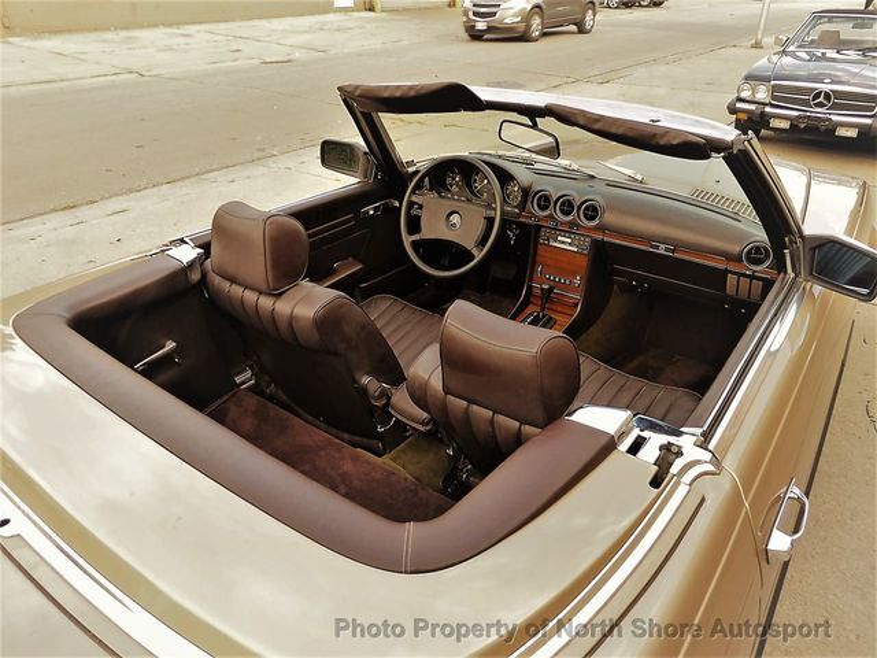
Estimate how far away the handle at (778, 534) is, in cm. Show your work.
Edges: (793, 479), (769, 563)
True size ≈ 15.6 cm
Size in the image = sqrt((793 - 769)^2 + (563 - 479)^2) = 87 px
Focal length ≈ 630 px
Distance from the camera = focal length * true size / size in the image = 630 * 15.6 / 87 = 113.0 cm
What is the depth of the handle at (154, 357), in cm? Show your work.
Edges: (138, 372), (177, 344)
True size ≈ 12.7 cm
Size in the image = sqrt((177 - 138)^2 + (372 - 344)^2) = 48 px
Distance from the camera = focal length * true size / size in the image = 630 * 12.7 / 48 = 166.7 cm
